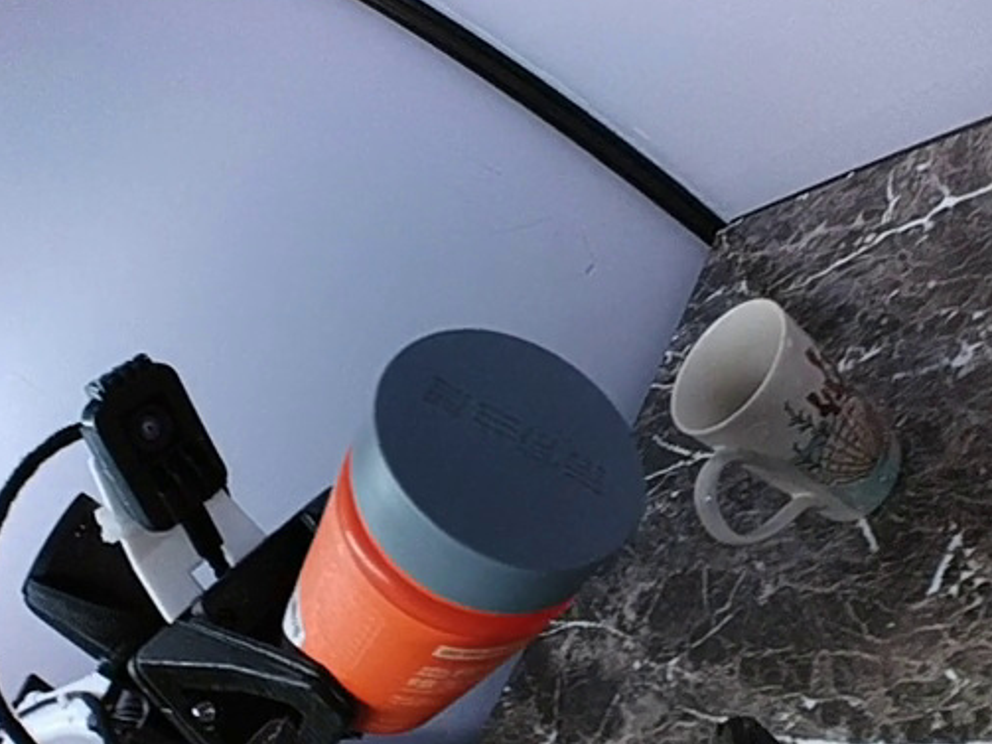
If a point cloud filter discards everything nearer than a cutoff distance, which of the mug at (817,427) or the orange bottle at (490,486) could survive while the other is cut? the mug
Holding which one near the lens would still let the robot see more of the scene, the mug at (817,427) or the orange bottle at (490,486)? the orange bottle
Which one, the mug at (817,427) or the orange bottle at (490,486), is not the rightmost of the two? the orange bottle
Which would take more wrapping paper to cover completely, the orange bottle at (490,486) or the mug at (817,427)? the mug
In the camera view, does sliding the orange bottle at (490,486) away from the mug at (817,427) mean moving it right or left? left
